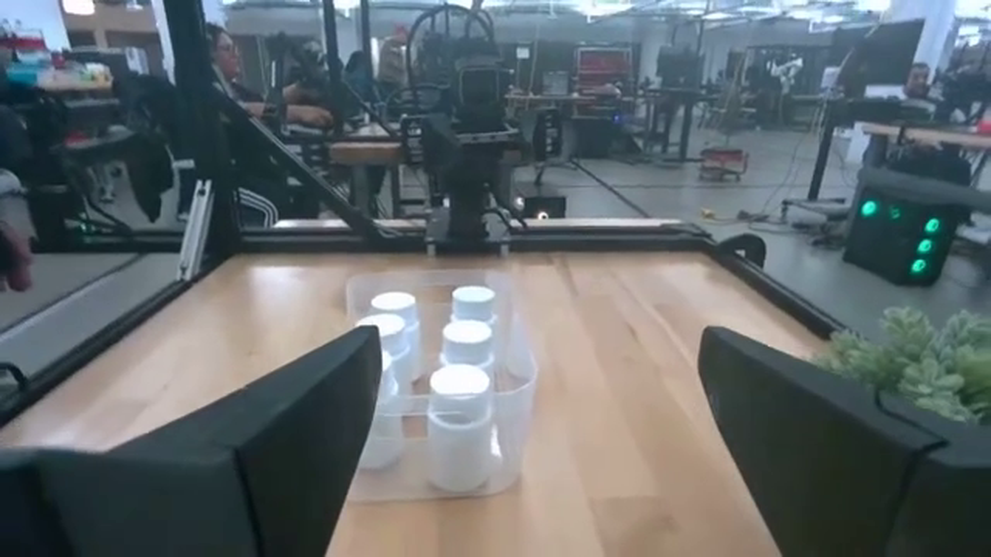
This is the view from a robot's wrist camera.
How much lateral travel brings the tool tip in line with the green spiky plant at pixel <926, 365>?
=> Maybe 6.9 in right.
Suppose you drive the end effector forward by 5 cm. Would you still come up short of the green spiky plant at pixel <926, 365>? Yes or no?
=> Yes.
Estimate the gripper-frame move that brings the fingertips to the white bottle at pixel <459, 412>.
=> It's 1.3 in left, 4.7 in down and 5.8 in forward in the gripper's frame.
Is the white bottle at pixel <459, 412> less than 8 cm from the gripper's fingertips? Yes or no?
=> No.
